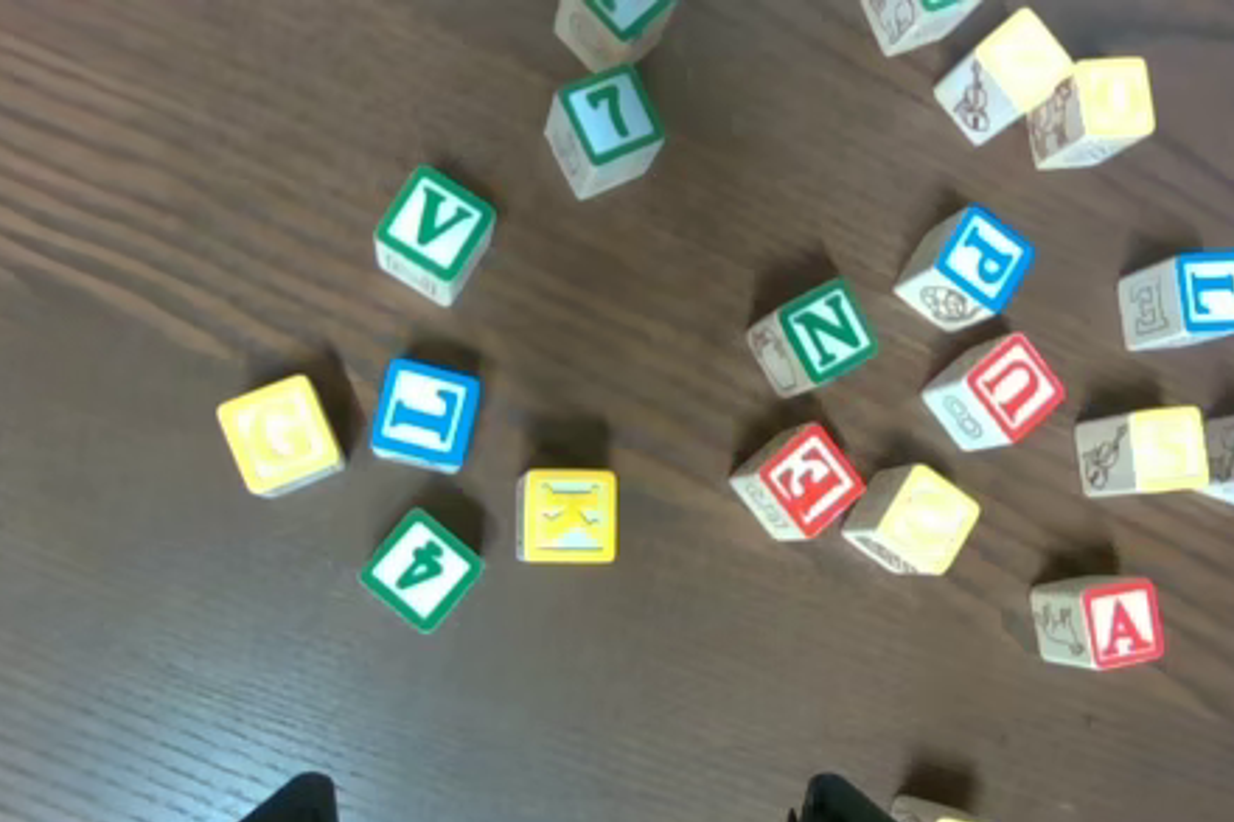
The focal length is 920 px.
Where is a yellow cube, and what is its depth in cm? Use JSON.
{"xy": [562, 500], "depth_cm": 30.0}
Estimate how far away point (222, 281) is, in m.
0.317
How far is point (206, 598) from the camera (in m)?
0.311
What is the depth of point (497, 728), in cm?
32.3
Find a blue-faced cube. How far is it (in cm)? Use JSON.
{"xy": [424, 422], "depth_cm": 29.4}
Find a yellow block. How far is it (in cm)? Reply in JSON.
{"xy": [1165, 436], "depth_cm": 33.3}
